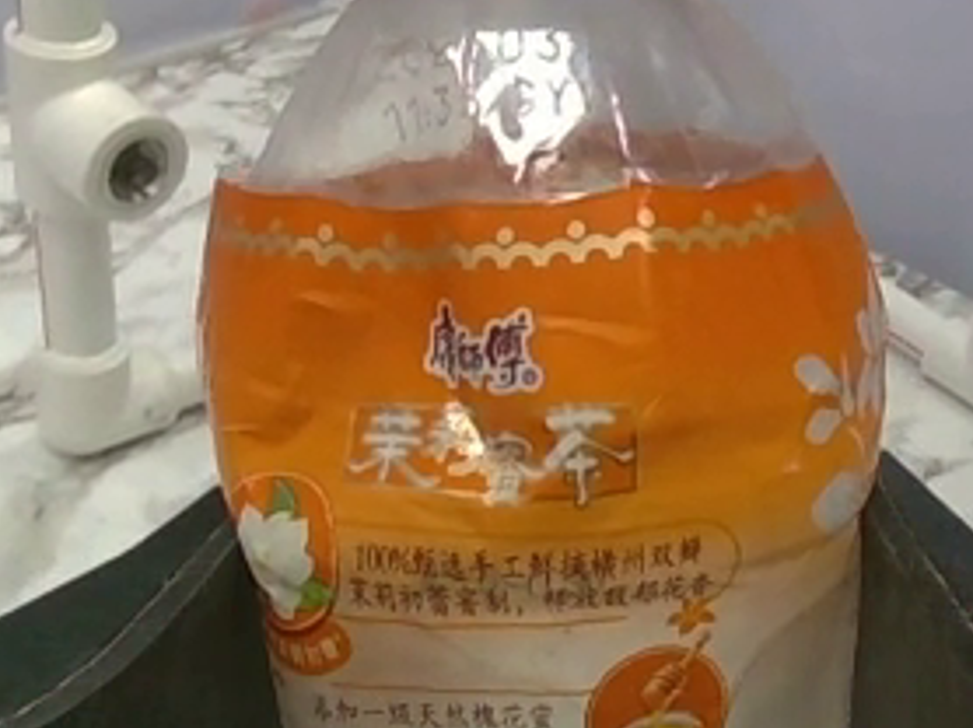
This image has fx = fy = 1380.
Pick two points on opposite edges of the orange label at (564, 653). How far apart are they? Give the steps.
Physical size ≈ 5.0 cm
Opposite edges: (275, 664), (849, 644)
Apparent size = √((849 − 275)² + (664 − 644)²) = 574 px
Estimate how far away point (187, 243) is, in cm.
66.3
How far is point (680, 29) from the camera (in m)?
0.115
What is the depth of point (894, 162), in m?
0.821
